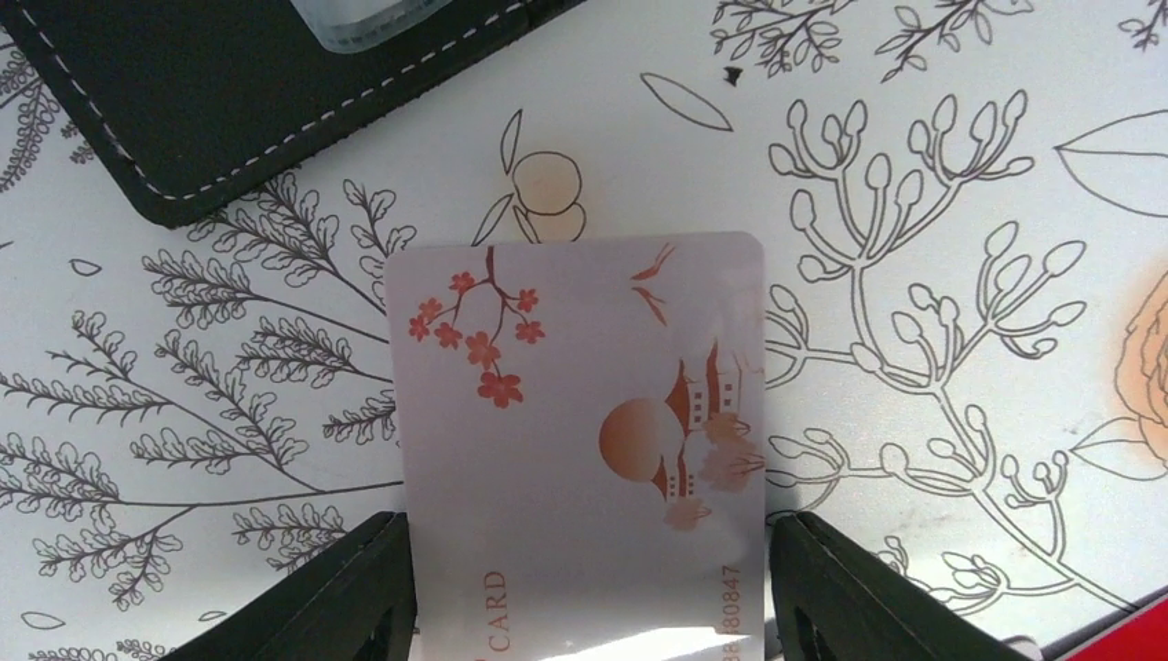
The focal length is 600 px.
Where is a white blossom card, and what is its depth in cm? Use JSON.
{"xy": [577, 347], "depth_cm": 8.7}
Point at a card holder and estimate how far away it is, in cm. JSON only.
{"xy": [204, 92], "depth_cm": 7.6}
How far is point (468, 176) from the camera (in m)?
0.082
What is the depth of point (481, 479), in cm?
9.1
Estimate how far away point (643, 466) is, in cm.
9.0
